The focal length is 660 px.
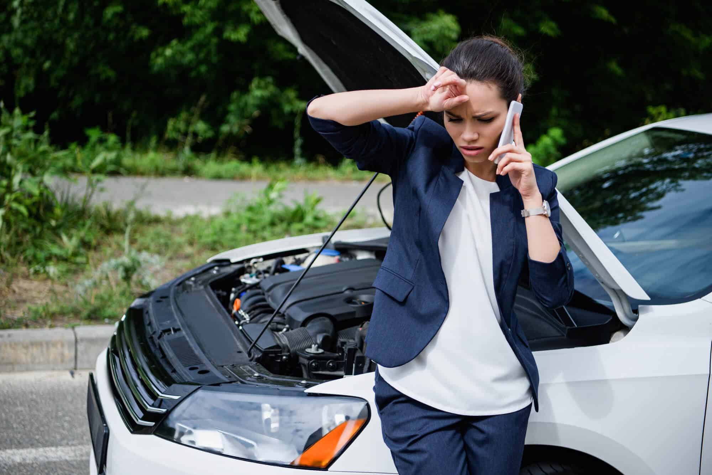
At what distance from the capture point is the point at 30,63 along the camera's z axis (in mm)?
10094

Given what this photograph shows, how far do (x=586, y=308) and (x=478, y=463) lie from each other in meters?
0.86

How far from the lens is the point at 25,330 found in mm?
3879

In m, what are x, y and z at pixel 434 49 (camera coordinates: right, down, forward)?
(1.17, -2.80, 9.80)

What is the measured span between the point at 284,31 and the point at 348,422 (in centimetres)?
148

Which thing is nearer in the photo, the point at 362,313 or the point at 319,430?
the point at 319,430

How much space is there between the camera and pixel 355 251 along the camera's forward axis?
3.20m

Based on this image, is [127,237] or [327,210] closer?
[127,237]

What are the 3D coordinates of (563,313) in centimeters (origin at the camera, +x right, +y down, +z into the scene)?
(69, 25, 217)

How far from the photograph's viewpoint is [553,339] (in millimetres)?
2012

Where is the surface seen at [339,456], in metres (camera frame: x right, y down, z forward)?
(-0.04, 0.57, 1.70)

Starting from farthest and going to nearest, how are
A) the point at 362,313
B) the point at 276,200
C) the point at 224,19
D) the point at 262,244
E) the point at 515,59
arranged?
the point at 224,19, the point at 276,200, the point at 262,244, the point at 362,313, the point at 515,59

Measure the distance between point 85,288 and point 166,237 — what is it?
127 cm

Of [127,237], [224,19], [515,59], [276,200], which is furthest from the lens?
[224,19]

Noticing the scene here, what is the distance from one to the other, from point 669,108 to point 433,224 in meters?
13.0

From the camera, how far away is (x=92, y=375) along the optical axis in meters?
2.39

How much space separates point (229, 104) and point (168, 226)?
4.69 metres

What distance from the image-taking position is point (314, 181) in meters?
8.76

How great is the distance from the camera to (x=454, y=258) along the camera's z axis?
1.53 m

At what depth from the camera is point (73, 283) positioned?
459 cm

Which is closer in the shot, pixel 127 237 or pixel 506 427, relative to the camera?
pixel 506 427

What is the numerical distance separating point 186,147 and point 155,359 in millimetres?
7312

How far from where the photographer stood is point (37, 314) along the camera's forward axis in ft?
13.3
